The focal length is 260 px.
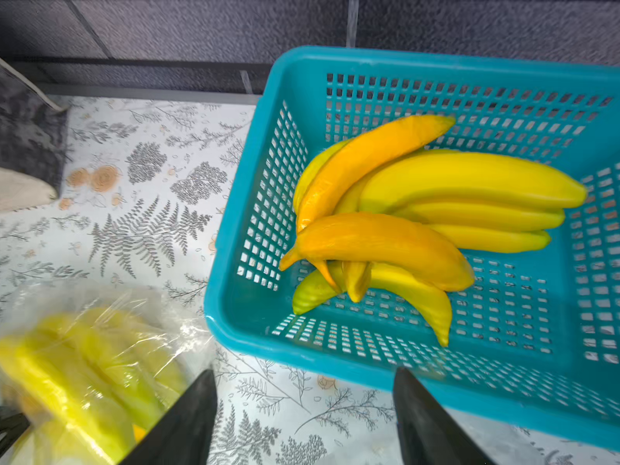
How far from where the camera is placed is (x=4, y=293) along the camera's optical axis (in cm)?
31.0

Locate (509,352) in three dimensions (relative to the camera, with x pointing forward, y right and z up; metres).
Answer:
(0.257, 0.192, -0.108)

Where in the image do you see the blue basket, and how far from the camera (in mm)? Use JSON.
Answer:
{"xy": [449, 64], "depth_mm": 240}

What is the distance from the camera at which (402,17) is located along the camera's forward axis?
301 mm

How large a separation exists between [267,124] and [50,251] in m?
0.332

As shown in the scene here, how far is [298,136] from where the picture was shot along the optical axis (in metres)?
0.293

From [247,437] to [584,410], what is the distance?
0.258 metres

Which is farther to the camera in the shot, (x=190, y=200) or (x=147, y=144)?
(x=147, y=144)

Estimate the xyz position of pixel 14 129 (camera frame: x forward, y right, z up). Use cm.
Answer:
(31.2, -36.9, 12.0)

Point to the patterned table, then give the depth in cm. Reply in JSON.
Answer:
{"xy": [150, 226], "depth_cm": 32.7}

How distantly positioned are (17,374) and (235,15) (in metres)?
0.408

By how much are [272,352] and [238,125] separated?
0.990ft

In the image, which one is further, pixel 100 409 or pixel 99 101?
pixel 99 101

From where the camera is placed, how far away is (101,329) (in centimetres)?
24.2

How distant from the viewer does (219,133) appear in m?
0.366

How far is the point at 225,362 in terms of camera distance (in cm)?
27.2

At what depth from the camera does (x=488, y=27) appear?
29.4 centimetres

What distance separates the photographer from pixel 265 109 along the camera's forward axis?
23.6 centimetres
